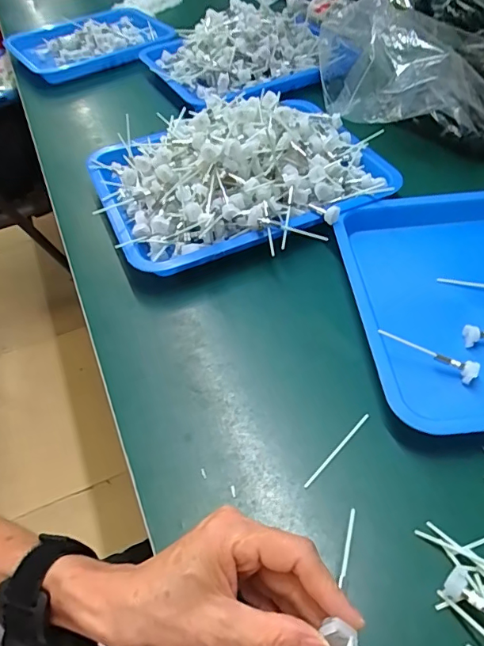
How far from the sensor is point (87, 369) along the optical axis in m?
1.38

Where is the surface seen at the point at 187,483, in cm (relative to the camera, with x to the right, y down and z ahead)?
(-4.1, 12.1, 36.0)

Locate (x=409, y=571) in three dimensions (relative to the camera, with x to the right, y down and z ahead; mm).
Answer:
(112, 165, 314)

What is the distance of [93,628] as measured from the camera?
0.25 m

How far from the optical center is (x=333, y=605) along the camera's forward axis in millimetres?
240

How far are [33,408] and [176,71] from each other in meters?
1.00

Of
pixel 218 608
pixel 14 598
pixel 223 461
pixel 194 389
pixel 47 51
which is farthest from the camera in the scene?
pixel 47 51

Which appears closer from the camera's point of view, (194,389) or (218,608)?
(218,608)

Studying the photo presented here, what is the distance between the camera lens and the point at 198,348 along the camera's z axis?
0.44m

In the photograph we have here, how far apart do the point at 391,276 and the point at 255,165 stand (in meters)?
0.20

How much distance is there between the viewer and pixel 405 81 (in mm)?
567

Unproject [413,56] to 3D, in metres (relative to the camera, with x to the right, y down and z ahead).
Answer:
(0.212, -0.330, 0.569)

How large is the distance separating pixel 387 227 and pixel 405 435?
260mm

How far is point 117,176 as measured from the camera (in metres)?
0.58

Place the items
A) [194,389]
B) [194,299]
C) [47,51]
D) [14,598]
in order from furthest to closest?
[47,51]
[194,299]
[194,389]
[14,598]

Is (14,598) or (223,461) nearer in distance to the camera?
(14,598)

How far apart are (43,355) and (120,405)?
113.0 centimetres

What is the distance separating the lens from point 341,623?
0.24 metres

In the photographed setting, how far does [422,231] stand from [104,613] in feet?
1.55

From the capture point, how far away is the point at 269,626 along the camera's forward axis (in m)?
0.24

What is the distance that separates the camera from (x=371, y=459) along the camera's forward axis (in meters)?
0.36

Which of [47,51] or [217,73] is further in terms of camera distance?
[47,51]

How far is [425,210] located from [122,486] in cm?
95.9
